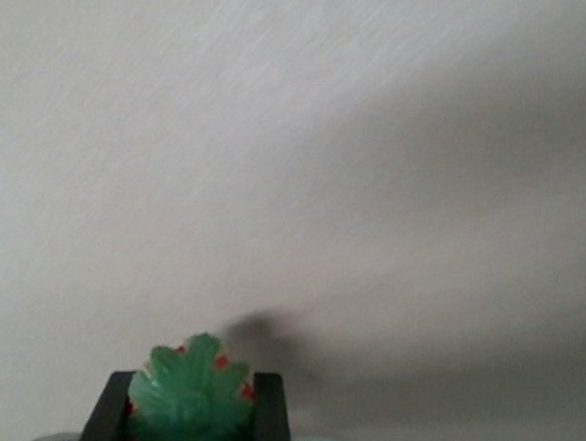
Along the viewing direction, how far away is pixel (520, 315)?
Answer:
Depth: 14.9 cm.
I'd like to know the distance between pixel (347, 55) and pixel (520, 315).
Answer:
Somewhere around 7.2 cm.
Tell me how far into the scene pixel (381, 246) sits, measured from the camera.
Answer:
Around 15.1 cm.
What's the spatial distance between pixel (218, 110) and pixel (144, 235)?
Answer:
I get 4.1 cm.
